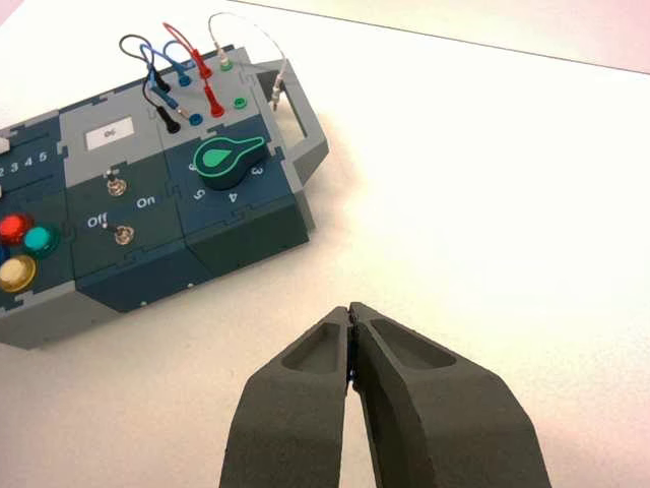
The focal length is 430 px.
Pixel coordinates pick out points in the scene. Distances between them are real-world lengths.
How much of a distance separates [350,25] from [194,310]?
40.8cm

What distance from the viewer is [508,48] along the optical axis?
50.3cm

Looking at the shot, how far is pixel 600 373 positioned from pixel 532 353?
52 millimetres

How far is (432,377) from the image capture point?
0.276 ft

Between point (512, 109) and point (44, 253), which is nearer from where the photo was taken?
point (44, 253)

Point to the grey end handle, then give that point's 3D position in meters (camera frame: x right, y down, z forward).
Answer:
(306, 126), at (-0.017, -0.107, 0.394)

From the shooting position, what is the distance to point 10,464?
1.261ft

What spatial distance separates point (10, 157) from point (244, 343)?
0.301m

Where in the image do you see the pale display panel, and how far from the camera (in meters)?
[109, 133], 0.426 meters

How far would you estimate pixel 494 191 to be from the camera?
1.410ft

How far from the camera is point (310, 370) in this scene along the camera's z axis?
0.088 meters

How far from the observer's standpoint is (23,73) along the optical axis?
61.3cm

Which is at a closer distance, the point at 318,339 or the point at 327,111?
the point at 318,339

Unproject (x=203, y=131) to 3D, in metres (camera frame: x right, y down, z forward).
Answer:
(-0.115, -0.107, 0.410)

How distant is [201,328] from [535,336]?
30.0cm

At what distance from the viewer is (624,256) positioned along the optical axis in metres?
0.384

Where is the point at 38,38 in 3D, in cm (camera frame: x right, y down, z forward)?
(-43.2, -31.1, 64.4)

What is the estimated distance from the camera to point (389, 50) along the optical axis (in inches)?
20.89

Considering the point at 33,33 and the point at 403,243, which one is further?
the point at 33,33
